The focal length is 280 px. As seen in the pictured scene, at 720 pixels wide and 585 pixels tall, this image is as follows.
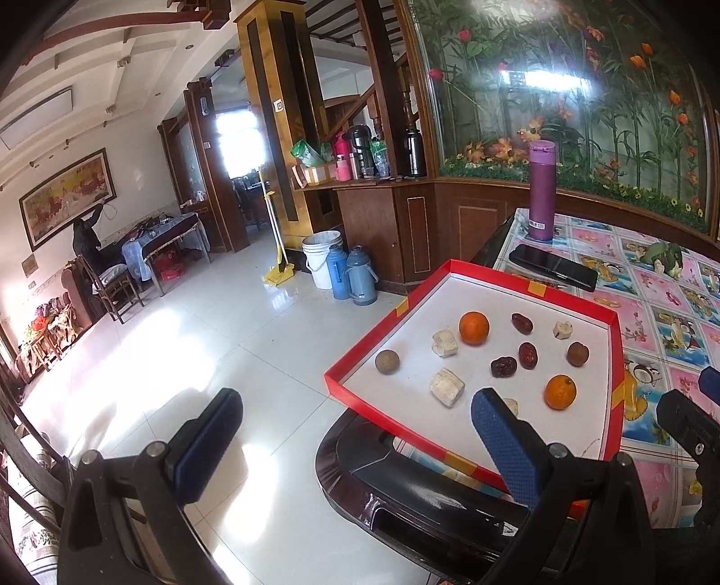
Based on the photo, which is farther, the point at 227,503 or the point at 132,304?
the point at 132,304

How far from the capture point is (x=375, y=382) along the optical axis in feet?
0.842

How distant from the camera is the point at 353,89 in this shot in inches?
151.22

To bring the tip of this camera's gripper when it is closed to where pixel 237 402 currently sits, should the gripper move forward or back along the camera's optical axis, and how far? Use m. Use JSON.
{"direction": "back", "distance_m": 0.037}

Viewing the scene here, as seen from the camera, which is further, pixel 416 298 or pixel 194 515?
pixel 194 515

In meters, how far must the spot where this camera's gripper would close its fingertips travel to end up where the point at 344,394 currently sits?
0.102

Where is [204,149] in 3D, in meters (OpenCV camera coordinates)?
(-1.911, -2.025, 2.662)

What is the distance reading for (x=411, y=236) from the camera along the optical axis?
1598mm

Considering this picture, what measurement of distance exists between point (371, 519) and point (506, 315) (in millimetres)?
271

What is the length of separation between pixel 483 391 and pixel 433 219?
1599mm

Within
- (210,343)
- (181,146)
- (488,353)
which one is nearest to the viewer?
(488,353)

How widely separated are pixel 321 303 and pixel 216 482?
1342 mm

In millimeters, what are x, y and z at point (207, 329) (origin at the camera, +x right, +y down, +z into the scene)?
(-1156, 148, 1929)

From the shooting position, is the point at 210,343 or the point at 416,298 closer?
the point at 416,298

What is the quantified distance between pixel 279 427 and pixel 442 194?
57.81 inches

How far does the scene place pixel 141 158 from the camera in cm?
304.6

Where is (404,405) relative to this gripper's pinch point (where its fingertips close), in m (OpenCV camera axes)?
(0.043, 0.049, 0.101)

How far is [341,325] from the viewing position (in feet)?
5.472

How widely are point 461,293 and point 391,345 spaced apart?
138 millimetres

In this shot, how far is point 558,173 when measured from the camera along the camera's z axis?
3.290 feet

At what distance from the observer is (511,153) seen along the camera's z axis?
42.86 inches

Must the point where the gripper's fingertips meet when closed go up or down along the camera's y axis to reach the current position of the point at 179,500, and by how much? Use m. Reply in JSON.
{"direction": "down", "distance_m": 0.017}

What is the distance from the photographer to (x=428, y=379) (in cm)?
24.9

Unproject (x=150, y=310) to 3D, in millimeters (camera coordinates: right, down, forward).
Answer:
(-2273, 6, 2457)

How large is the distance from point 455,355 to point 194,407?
1506 mm

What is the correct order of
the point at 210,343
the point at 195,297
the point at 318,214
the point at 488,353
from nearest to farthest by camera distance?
the point at 488,353
the point at 210,343
the point at 318,214
the point at 195,297

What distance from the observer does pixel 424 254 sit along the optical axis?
165.7 centimetres
